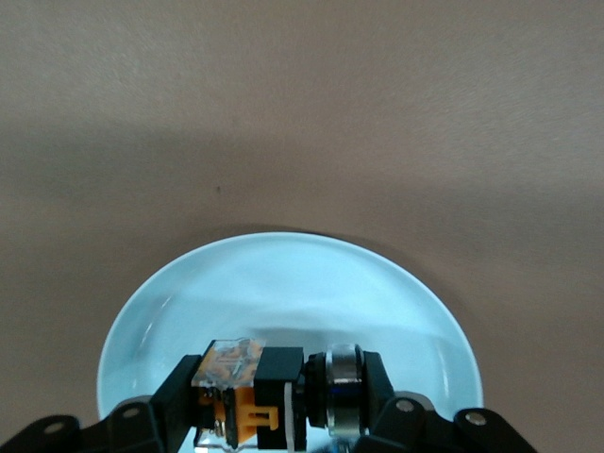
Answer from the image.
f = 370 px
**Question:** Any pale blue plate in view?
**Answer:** Yes

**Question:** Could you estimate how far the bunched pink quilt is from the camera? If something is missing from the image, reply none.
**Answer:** none

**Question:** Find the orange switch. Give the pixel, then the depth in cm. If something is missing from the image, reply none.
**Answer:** <254, 395>, 13.5 centimeters

